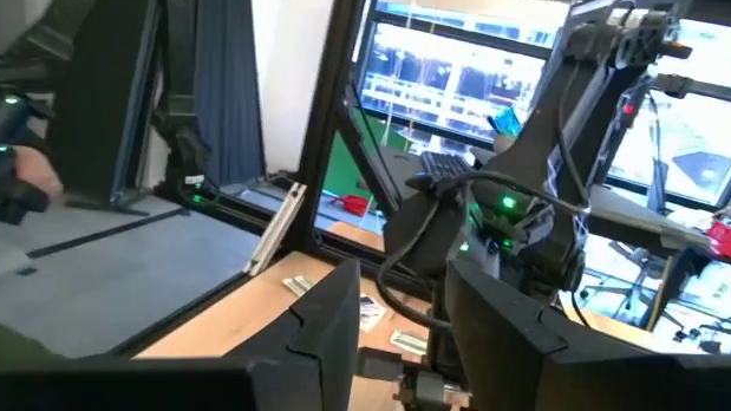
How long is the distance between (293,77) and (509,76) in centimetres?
174.3

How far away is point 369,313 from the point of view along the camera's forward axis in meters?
0.492

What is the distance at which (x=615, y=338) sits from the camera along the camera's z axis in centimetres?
54.6

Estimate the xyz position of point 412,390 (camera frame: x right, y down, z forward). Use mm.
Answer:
(37, 144, 295)

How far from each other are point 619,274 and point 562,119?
3186 millimetres

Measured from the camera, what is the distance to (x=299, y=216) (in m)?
0.590

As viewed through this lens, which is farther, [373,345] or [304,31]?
[304,31]

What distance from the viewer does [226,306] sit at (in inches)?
17.21

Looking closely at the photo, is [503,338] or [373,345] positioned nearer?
[503,338]

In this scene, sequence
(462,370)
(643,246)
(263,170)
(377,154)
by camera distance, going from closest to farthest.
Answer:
(462,370)
(377,154)
(643,246)
(263,170)

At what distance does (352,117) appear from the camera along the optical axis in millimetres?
545

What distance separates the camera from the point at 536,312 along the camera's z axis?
0.071 m

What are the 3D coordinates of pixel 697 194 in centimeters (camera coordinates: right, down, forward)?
(251.9, -8.5, 282.5)

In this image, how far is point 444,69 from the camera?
3.169 meters

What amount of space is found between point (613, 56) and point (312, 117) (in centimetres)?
36.5

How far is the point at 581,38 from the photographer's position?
1.149 ft

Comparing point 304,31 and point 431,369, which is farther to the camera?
point 304,31

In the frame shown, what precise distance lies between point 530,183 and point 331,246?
373 mm

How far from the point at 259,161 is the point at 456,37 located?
193.0 centimetres

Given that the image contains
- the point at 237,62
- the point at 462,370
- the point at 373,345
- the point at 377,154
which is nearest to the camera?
the point at 462,370

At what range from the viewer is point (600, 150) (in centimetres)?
44.3

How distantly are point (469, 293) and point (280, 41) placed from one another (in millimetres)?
3330

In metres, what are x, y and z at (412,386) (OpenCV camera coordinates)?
(0.037, 0.142, 0.298)
